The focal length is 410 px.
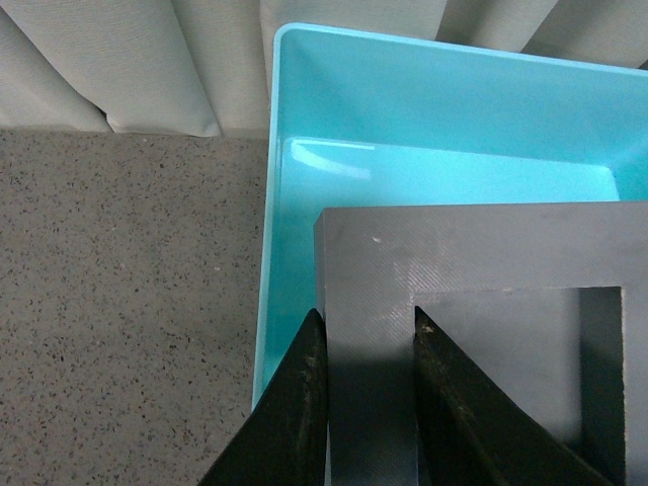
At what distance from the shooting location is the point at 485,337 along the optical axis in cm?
10.5

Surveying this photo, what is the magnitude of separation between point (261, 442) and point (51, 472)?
0.239 meters

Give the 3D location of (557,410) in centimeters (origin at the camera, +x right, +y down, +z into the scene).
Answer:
(6.2, 4.3, 10.7)

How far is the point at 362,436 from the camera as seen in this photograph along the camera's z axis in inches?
3.48

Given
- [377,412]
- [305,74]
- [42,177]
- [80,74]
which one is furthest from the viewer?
[42,177]

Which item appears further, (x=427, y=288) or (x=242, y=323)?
(x=242, y=323)

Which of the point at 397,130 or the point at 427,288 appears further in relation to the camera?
the point at 397,130

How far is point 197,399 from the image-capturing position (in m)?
0.250

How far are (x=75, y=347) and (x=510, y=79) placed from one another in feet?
1.081

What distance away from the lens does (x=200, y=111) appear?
0.293 meters

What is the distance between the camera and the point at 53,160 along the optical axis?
0.959 feet

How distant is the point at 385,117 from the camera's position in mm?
302

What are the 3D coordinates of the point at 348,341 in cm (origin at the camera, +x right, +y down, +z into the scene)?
(0.6, 2.0, 8.9)

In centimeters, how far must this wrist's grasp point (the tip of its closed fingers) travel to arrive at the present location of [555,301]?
5.2

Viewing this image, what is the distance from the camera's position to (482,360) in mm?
105

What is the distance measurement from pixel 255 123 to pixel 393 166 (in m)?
0.115

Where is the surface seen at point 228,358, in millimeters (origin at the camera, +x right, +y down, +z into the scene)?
(-61, 71, 261)

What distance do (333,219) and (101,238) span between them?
243mm

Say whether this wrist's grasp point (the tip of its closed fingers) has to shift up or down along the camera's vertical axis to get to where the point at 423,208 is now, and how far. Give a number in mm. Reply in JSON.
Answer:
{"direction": "up", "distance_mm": 28}

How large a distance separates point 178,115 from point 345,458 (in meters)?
0.264

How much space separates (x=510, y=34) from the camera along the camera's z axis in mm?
242

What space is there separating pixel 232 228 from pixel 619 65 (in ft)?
0.964

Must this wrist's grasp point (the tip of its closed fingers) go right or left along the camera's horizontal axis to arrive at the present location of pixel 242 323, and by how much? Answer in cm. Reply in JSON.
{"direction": "left", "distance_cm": 6.4}

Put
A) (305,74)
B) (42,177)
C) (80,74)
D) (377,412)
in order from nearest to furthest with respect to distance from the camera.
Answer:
(377,412), (80,74), (305,74), (42,177)

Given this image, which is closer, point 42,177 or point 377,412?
point 377,412

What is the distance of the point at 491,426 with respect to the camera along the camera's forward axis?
0.208 ft

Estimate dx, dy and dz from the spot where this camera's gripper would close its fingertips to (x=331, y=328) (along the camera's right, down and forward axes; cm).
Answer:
(-0.8, -0.1, -1.3)
